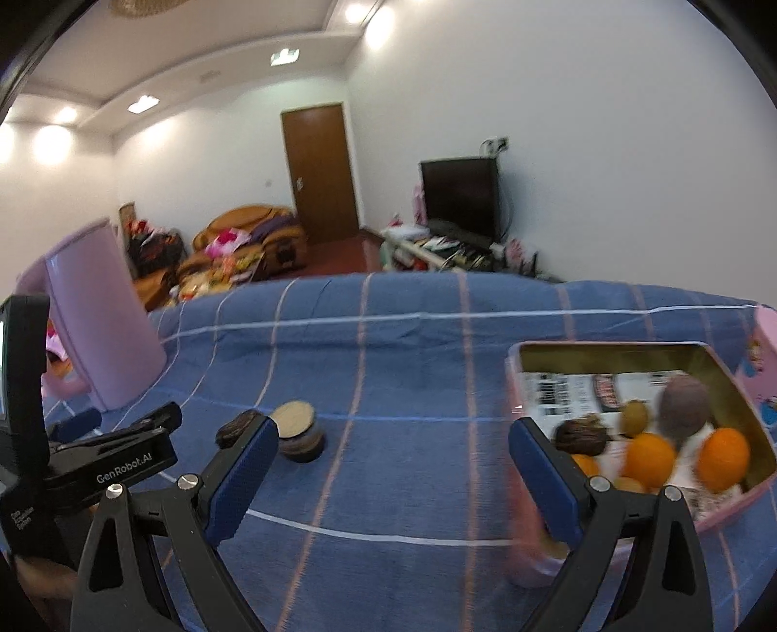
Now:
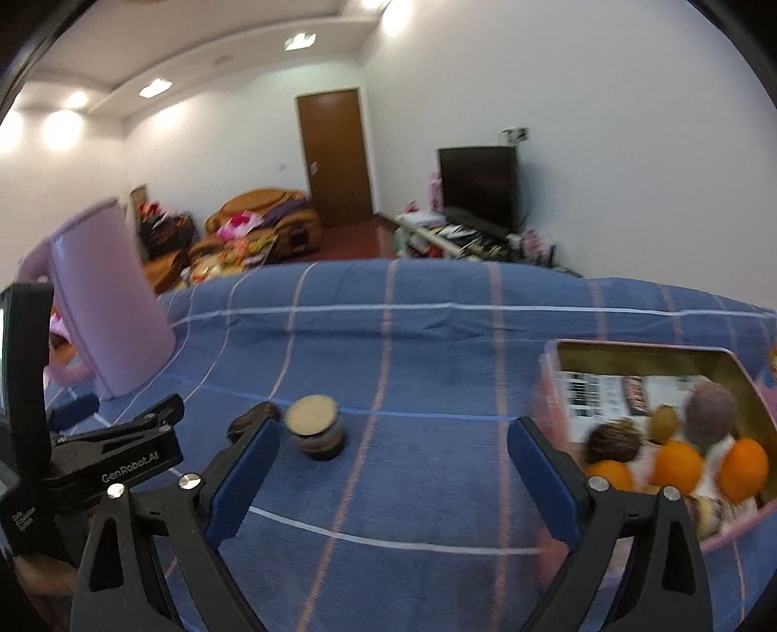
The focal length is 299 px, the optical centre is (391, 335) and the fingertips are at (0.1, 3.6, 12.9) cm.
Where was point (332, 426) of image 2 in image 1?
[309, 429]
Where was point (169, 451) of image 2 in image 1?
[163, 452]
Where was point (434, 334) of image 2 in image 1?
[406, 343]
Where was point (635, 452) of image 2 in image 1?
[603, 446]
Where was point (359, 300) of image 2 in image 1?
[336, 313]
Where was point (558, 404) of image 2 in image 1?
[526, 404]
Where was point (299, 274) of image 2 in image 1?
[281, 290]
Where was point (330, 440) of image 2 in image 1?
[308, 442]
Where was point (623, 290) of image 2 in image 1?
[592, 292]
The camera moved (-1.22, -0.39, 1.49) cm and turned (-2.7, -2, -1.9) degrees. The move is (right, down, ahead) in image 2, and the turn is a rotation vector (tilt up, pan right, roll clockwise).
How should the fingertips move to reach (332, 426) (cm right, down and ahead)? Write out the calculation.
In image 1: (309, 429)
Lens distortion: too large to triangulate
Estimated depth ~ 16.9 cm
Right of the camera ~ -3.5 cm
Down from the camera ~ 5.4 cm
From the fingertips = (right, down, depth) - fingertips = (-3.5, 5.4, 16.9) - (0.1, 3.6, 12.9) = (-3.6, 1.8, 4.0) cm
Between the fingers? no
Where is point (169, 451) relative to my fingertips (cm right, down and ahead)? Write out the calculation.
In image 1: (163, 452)
Lens distortion: too large to triangulate
Estimated depth ~ 11.0 cm
Right of the camera ~ -11.1 cm
Down from the camera ~ 5.8 cm
From the fingertips = (right, down, depth) - fingertips = (-11.1, 5.8, 11.0) - (0.1, 3.6, 12.9) = (-11.2, 2.2, -1.9) cm
Between the fingers? no
